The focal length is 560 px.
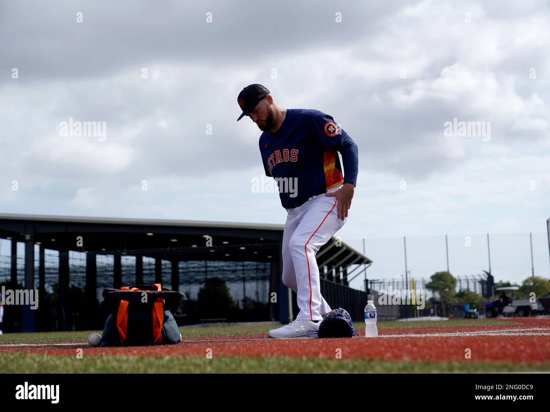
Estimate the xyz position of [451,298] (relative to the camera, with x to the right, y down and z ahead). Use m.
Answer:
(10.35, 5.40, 32.82)

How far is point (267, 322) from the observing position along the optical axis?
27312 millimetres

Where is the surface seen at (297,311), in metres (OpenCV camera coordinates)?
(1.03, 4.95, 26.27)

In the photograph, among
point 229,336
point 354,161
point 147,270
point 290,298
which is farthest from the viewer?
point 147,270

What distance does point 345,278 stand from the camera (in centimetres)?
3972

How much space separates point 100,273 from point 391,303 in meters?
16.7

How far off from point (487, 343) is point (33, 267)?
2666 centimetres

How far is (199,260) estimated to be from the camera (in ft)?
95.1

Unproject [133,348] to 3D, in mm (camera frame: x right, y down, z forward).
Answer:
(-1062, 1063, 4182)

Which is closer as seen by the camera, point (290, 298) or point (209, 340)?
point (209, 340)

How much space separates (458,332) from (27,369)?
15.4 feet

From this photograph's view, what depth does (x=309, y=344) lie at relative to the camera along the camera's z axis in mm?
3733

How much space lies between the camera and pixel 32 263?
26.6 meters

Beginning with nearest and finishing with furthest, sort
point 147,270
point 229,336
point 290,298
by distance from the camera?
1. point 229,336
2. point 290,298
3. point 147,270

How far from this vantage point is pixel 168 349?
3.83 m

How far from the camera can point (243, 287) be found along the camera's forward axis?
28170 mm

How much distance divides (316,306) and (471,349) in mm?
2093

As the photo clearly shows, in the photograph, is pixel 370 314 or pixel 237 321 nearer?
pixel 370 314

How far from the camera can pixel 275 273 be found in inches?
1118

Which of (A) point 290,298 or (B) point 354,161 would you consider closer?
(B) point 354,161

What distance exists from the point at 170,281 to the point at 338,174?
84.9ft
